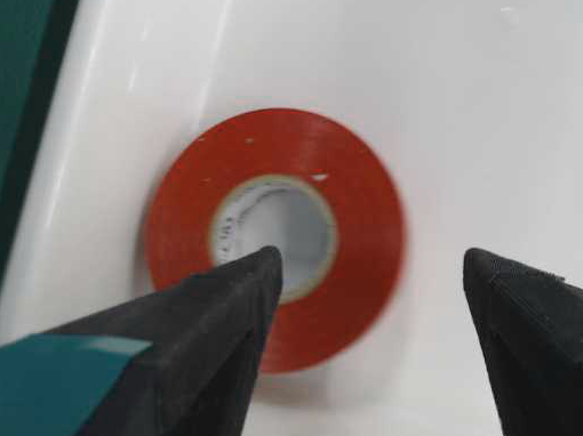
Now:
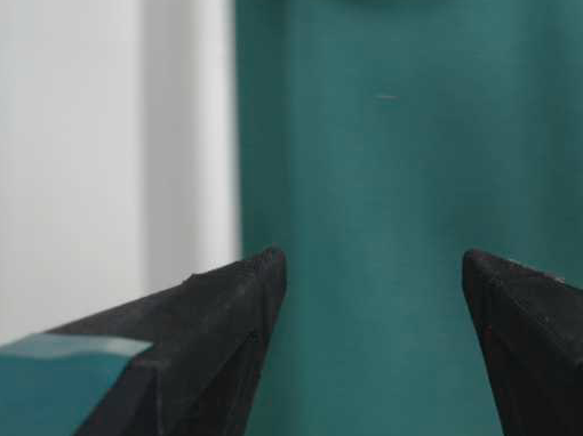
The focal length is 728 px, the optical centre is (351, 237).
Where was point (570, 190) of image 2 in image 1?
out of view
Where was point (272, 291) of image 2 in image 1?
on the gripper
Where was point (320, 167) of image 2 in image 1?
out of view
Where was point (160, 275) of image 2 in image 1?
out of view
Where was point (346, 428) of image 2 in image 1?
out of view
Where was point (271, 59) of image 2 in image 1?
out of view
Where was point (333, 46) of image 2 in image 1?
out of view
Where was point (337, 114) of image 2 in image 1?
out of view
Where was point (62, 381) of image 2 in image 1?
on the gripper
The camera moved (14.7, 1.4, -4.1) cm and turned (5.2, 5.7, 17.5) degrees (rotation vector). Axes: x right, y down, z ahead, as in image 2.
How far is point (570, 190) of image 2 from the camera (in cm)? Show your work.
In image 1: out of view, so can't triangulate
Estimated depth ≈ 24.2 cm
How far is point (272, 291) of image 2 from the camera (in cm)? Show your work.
In image 1: it moves with the camera, so can't triangulate
Estimated depth ≈ 16.2 cm
